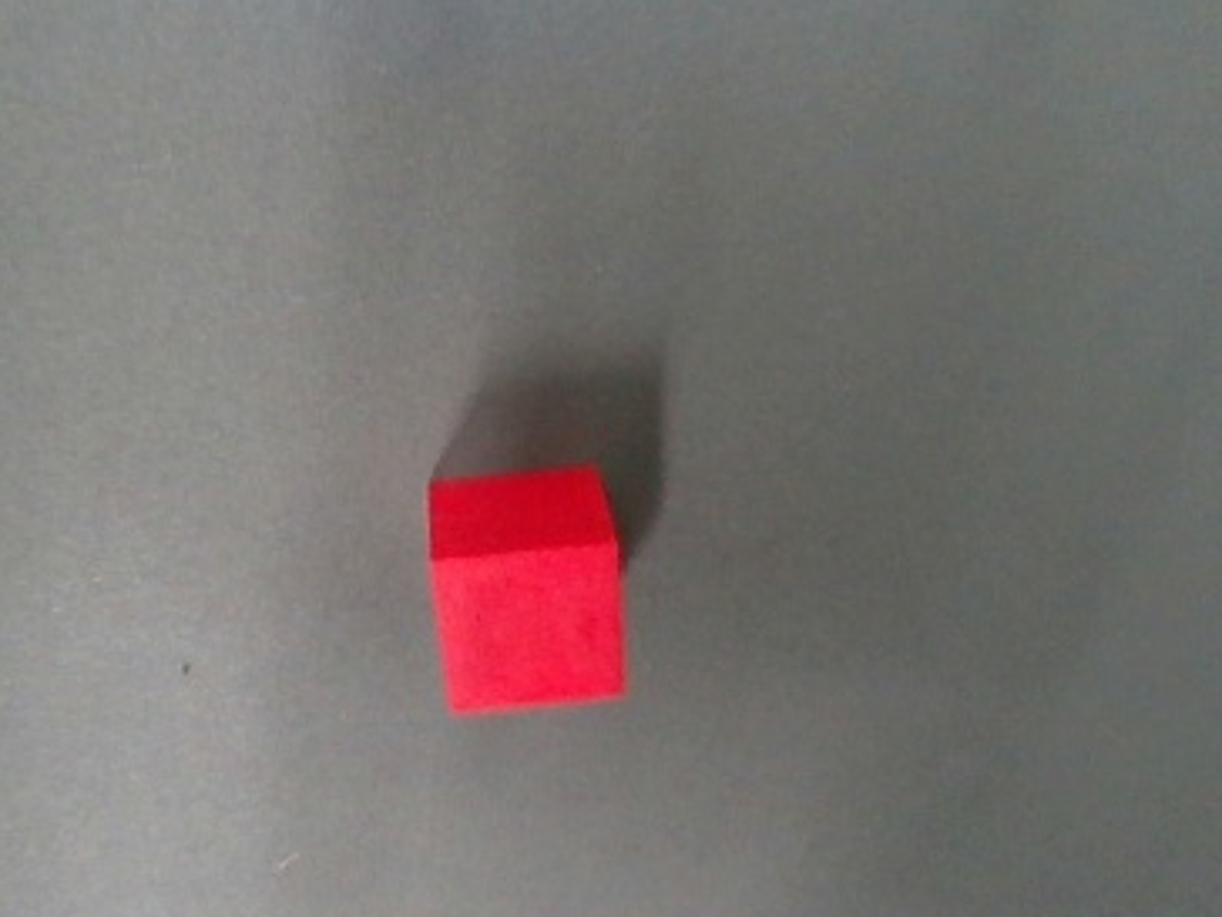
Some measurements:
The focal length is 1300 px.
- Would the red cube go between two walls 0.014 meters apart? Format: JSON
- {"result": false}
